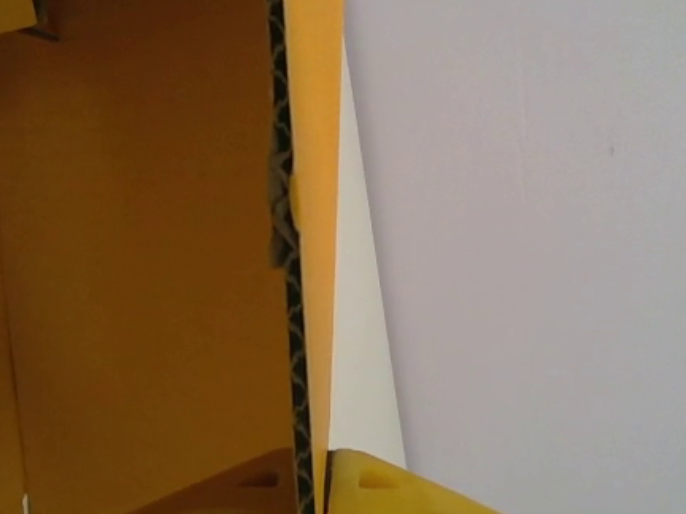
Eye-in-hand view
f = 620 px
Q1. For this image, determine the depth of point (572, 165).
(a) 24.8 centimetres (b) 42.6 centimetres
A1. b

Q2. For this image, determine the depth of point (677, 368).
(a) 44.4 centimetres (b) 81.1 centimetres
A2. a

Q3. For this image, determine the depth of point (547, 448).
(a) 80.2 centimetres (b) 50.4 centimetres (c) 20.0 centimetres (d) 31.7 centimetres
A3. b

Q4. For this image, determine the depth of point (354, 119).
(a) 47.2 centimetres (b) 27.1 centimetres
A4. a

Q5. For this image, determine the depth of point (437, 433).
(a) 54.1 centimetres (b) 25.0 centimetres (c) 11.6 centimetres (d) 116.7 centimetres
A5. a

